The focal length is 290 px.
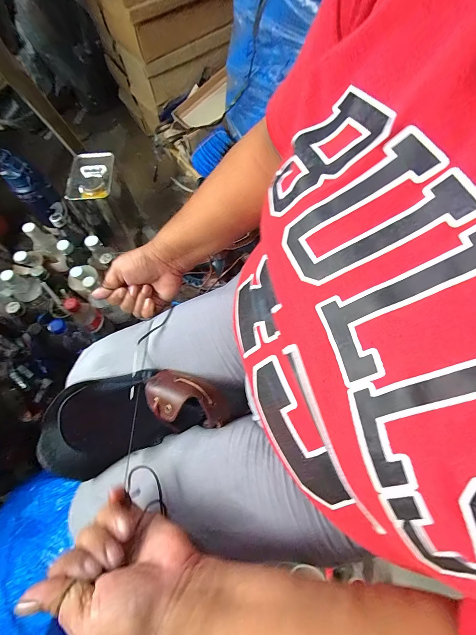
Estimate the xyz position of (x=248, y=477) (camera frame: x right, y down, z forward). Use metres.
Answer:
(0.010, 0.157, 0.282)

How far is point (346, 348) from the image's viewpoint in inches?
5.94

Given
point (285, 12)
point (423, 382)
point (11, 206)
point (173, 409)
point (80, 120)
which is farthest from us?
point (80, 120)

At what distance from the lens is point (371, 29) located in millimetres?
136

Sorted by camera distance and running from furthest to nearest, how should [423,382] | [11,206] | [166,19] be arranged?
[11,206], [166,19], [423,382]

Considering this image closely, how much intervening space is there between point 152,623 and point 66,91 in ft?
5.288

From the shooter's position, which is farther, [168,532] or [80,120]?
[80,120]

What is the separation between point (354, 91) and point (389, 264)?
92 millimetres

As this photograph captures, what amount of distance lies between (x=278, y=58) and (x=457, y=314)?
650 mm

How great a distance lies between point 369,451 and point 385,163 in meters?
0.137

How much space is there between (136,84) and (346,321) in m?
1.075

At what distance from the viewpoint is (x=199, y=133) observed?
767mm

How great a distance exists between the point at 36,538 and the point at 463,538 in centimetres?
53.1

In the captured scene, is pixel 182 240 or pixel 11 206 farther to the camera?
pixel 11 206

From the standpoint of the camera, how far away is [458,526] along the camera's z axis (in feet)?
0.364

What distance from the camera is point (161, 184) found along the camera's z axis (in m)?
1.002

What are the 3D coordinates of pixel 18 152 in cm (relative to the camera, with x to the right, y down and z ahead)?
(-92.6, -69.4, 122.9)

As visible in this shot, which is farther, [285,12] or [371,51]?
[285,12]

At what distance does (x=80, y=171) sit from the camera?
74.6 centimetres

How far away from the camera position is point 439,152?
126 millimetres

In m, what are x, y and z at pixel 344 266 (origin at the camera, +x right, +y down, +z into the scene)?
(0.056, -0.026, 0.152)

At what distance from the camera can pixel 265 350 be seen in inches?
8.98

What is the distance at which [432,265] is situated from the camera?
130 mm
